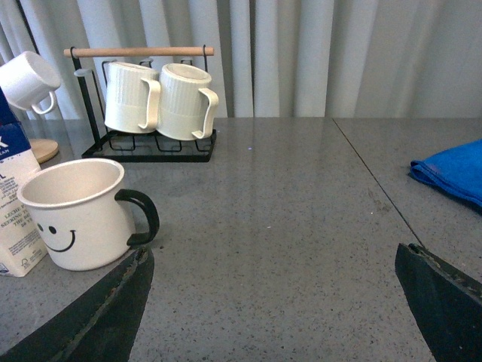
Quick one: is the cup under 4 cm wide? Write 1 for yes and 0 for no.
0

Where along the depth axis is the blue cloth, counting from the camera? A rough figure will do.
About 43 cm.

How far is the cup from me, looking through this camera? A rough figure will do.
About 26 cm.

